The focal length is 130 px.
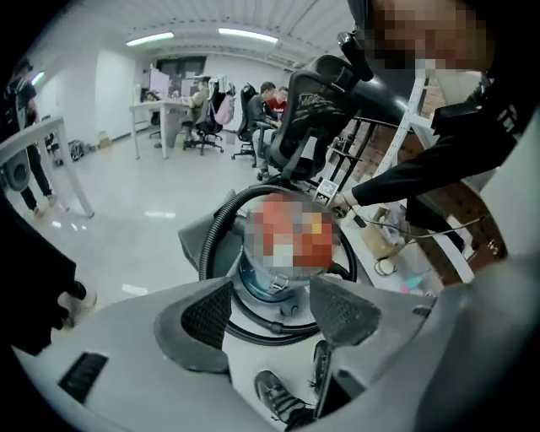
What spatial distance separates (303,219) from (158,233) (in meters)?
0.83

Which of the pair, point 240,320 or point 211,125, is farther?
point 211,125

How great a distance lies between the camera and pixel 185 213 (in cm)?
81.6

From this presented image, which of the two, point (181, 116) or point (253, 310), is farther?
point (181, 116)

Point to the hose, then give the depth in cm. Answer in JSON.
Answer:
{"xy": [215, 232], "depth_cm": 31.6}

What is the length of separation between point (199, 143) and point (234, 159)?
768mm

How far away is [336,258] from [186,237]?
952 millimetres

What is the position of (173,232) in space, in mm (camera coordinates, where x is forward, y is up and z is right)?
(672, -107, -596)

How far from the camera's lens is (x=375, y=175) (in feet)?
2.15

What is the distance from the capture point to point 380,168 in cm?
61.7

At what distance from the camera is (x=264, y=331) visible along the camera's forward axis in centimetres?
43.5

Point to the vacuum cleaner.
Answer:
(266, 283)

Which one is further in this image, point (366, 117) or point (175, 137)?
point (175, 137)

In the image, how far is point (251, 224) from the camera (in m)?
0.34

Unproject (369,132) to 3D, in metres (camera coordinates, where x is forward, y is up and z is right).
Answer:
(0.957, 0.827, 0.989)

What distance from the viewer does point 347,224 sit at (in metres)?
0.88

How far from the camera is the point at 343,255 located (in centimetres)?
90.7

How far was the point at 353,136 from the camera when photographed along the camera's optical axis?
1.01m

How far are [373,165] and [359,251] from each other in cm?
113.1
